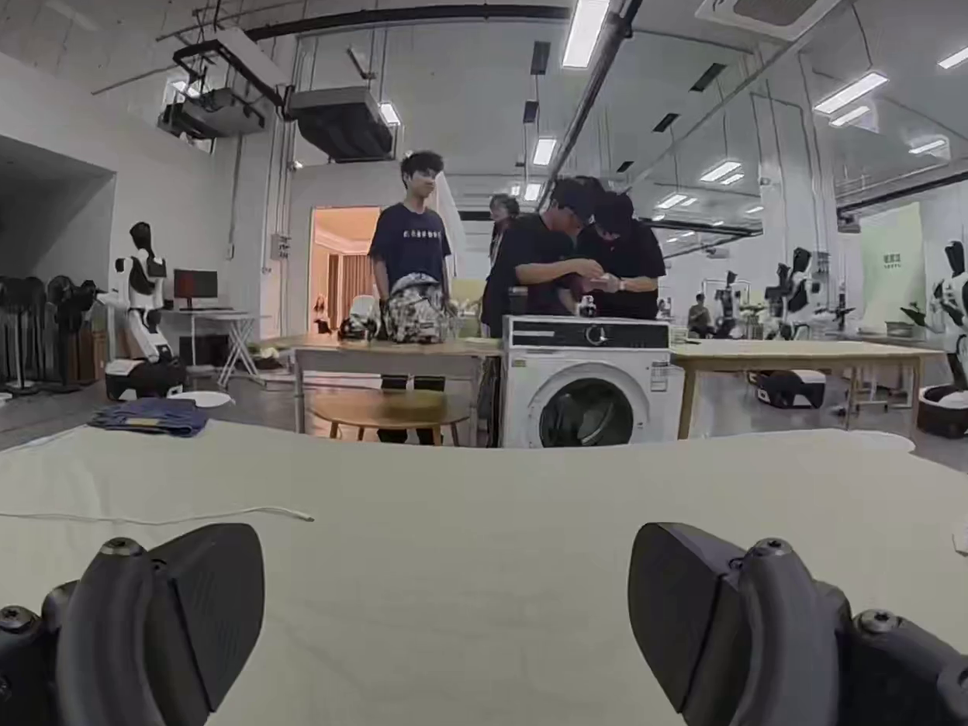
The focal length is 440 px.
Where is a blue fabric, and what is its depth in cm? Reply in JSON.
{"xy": [163, 416], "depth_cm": 88.7}
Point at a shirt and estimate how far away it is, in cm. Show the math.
Location: (411, 243)
Edge pixels: (373, 240), (448, 254)
Apparent size = √((448 − 373)² + (254 − 240)²) = 76 px
Actual size ≈ 44.3 cm
Depth = focal length × actual size ÷ apparent size = 440 × 44.3 ÷ 76 = 256.5 cm
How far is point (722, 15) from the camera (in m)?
2.46
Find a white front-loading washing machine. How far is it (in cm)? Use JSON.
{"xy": [582, 383], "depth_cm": 148.2}
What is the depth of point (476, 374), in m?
1.64
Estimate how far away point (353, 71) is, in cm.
712.4
